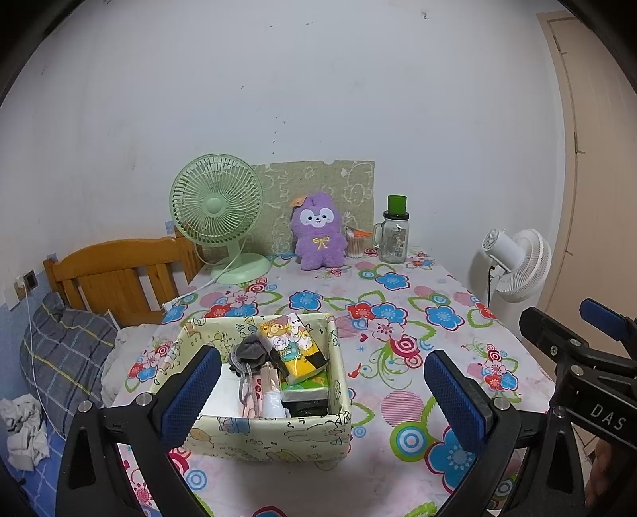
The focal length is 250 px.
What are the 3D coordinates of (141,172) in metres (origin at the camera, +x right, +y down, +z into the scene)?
(-0.600, -0.356, 0.599)

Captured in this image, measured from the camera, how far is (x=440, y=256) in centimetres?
84.8

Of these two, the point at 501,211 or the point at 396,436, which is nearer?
the point at 396,436

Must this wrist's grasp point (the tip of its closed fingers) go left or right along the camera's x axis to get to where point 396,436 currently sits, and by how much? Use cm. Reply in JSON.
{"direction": "right", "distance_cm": 9.0}

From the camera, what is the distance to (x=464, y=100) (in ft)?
1.934

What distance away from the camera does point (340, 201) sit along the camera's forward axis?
73.6cm

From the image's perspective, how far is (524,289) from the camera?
616 millimetres

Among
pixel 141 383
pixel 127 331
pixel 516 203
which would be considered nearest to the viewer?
pixel 141 383

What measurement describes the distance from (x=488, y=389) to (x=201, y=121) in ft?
3.068

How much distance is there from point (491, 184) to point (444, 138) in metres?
0.278

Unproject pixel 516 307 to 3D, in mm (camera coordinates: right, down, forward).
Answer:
(1090, 161, 1035)

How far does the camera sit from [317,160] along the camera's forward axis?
672 mm

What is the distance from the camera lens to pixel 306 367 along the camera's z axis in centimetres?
23.9

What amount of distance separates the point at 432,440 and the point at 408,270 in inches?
19.05

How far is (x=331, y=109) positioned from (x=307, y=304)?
1.867 feet

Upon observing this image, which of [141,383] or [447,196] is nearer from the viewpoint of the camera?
[141,383]

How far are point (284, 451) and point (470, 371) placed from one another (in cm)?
29.2

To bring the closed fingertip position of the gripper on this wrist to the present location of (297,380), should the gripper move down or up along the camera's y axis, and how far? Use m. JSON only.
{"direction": "down", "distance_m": 0.071}

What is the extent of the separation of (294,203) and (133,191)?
57.4 centimetres

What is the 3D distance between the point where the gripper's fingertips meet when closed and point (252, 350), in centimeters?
14.9

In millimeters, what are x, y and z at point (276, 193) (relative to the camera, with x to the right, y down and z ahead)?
(-135, -258, 704)

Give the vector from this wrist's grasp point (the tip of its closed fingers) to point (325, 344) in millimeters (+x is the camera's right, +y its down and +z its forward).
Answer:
(6, 50, 178)

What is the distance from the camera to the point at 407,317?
452 millimetres

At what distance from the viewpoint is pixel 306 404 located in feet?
0.802

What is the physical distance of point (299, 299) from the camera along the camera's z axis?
1.739ft

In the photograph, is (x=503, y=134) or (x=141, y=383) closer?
(x=141, y=383)

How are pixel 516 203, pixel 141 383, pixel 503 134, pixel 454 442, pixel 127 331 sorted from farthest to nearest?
pixel 516 203, pixel 503 134, pixel 127 331, pixel 141 383, pixel 454 442
